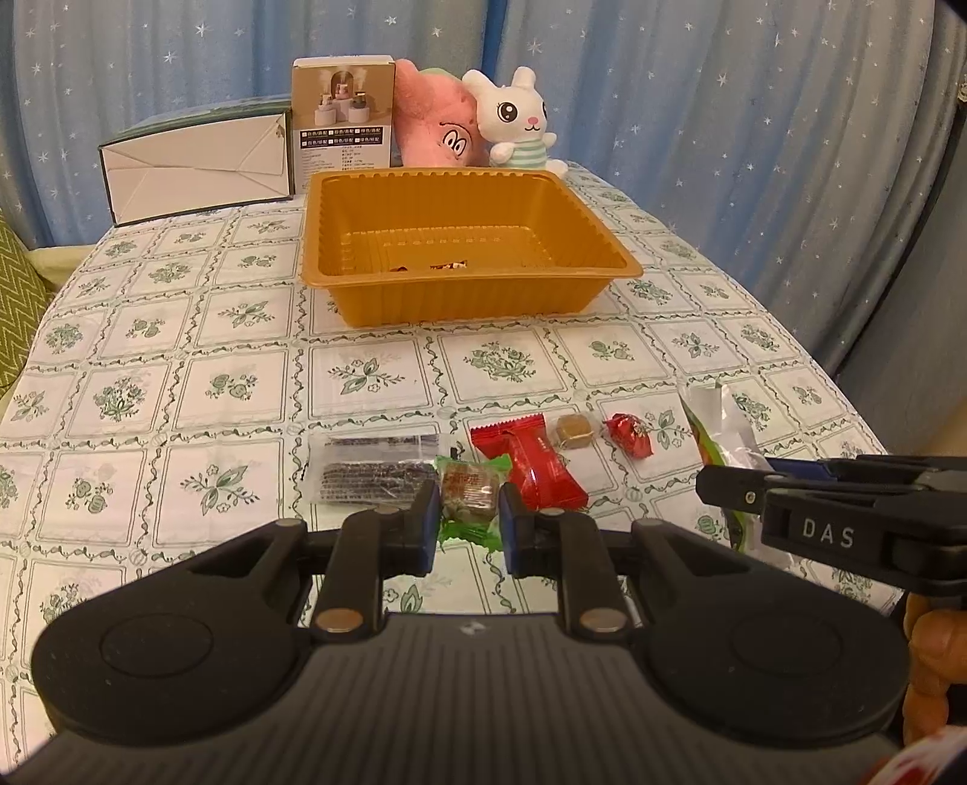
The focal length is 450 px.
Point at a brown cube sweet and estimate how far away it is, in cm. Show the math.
Position in the image: (572, 429)
Opposite edges: (555, 434), (592, 428)
Size in pixels = √((592 − 555)² + (434 − 428)²) = 37 px
True size ≈ 2.5 cm
Distance = focal length × true size ÷ size in pixels = 450 × 2.5 ÷ 37 = 30.4 cm
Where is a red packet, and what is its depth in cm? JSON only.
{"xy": [538, 473], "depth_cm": 23.7}
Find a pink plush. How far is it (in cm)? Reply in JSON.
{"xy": [434, 113], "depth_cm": 53.4}
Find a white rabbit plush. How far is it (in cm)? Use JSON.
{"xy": [512, 115], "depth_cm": 52.4}
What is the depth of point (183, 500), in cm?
22.3
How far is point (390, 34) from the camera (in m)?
0.632
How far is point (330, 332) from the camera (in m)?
0.345
